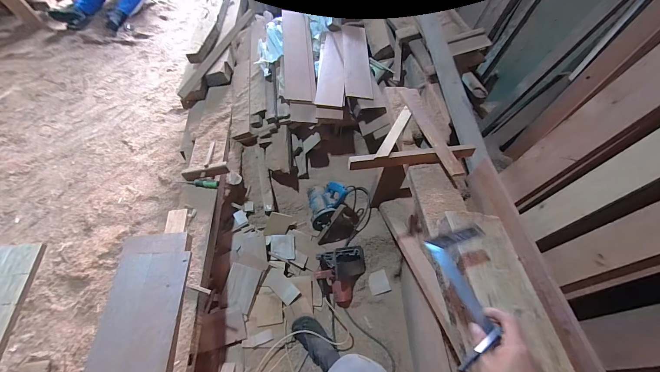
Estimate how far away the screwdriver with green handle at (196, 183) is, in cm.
122.7
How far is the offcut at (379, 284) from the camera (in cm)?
139.3
